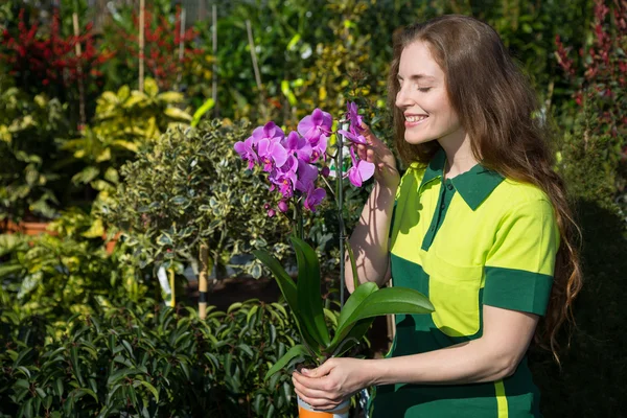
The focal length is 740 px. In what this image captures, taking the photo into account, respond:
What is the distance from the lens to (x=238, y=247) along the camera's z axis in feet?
9.48

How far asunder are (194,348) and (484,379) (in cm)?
137

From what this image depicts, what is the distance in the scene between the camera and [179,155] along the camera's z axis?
9.80 feet

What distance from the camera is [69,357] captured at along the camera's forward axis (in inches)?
90.2

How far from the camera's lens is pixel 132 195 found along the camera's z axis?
121 inches

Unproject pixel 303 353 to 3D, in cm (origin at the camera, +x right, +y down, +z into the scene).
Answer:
(-2, 31, 156)

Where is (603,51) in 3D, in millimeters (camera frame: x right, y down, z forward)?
(1450, -786, 3686)

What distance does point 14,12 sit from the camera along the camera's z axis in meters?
6.19

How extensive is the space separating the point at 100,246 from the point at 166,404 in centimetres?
207

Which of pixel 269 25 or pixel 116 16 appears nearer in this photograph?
pixel 269 25

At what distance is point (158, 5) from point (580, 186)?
5678 millimetres

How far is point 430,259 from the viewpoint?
1.52m

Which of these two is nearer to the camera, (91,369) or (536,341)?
(536,341)

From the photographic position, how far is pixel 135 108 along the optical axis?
4719 mm

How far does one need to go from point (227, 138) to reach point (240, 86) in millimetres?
3216

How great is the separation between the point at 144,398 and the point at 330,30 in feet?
13.8

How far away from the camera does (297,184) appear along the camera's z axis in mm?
1547

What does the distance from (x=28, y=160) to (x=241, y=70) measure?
80.3 inches

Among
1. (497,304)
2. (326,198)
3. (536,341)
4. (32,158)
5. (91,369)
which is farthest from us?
(32,158)

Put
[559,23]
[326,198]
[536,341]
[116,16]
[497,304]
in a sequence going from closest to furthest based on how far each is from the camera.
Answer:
[497,304] < [536,341] < [326,198] < [559,23] < [116,16]

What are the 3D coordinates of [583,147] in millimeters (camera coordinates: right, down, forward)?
(1028, -233, 2805)

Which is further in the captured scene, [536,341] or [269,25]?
[269,25]

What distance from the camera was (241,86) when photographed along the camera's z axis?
20.2 feet
